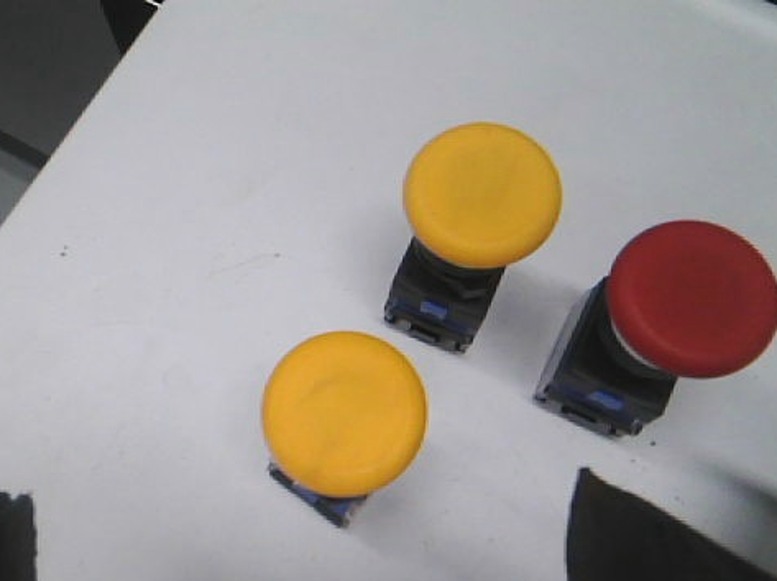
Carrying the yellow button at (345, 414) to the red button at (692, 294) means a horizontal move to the right in the frame.
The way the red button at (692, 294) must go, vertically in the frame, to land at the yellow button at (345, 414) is down.
